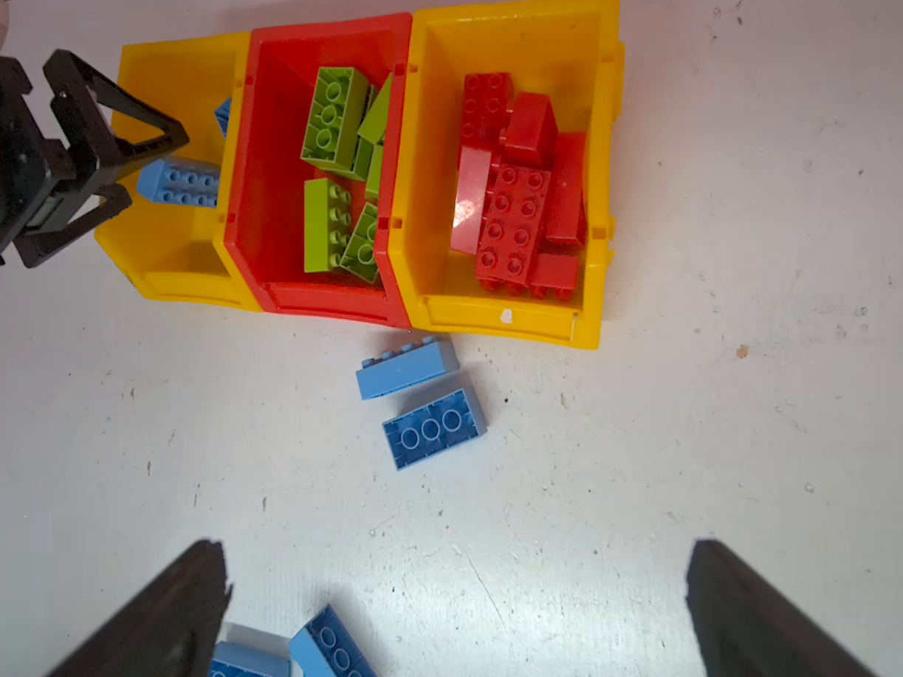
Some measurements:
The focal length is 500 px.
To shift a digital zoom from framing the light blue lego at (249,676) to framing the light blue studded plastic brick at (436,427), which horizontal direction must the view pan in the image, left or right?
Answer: Right
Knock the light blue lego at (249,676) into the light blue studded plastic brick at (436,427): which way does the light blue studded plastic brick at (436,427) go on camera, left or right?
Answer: Right
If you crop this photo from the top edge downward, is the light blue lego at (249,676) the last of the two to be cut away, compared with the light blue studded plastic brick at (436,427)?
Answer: Yes
